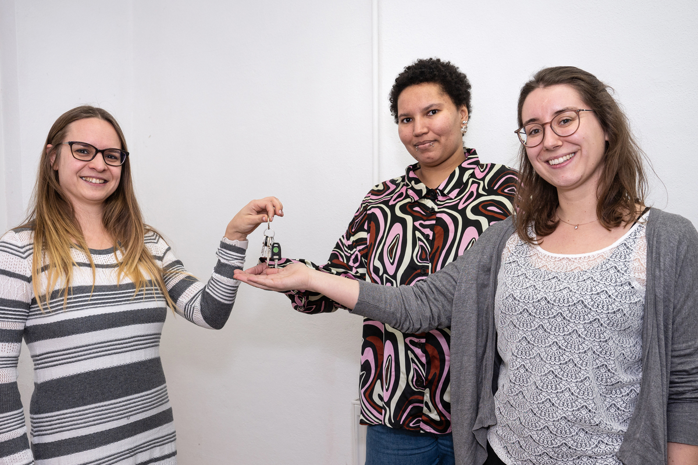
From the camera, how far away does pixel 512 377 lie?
118cm

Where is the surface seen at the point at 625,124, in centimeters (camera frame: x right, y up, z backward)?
(66, 26, -117)

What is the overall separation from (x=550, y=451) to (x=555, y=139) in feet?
2.36

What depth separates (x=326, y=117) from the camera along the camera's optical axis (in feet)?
7.85

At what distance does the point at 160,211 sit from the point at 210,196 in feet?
1.20

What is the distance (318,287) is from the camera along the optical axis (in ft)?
4.75

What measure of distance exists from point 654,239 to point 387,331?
2.92 feet

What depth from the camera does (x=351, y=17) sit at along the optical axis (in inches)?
91.0

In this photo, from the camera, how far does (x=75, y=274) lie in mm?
1427

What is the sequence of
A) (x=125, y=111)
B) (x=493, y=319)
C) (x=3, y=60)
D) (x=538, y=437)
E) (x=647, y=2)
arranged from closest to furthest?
(x=538, y=437)
(x=493, y=319)
(x=647, y=2)
(x=3, y=60)
(x=125, y=111)

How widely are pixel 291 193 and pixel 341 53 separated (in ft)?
2.37

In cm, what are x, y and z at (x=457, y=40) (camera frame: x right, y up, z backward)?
(47, 84, -214)

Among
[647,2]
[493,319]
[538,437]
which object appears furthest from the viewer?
[647,2]

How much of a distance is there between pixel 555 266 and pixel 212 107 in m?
2.10

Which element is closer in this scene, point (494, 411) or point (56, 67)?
point (494, 411)

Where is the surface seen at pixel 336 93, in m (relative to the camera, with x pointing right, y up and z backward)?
(-0.06, 0.68, -2.37)

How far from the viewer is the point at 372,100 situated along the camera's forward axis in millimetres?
2287

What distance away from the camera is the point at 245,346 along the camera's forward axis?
8.54 feet

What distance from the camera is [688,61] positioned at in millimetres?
1789

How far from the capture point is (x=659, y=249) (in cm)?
104

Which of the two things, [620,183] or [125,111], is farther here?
[125,111]

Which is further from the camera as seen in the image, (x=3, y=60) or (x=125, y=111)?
(x=125, y=111)

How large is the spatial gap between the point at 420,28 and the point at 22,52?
190 centimetres
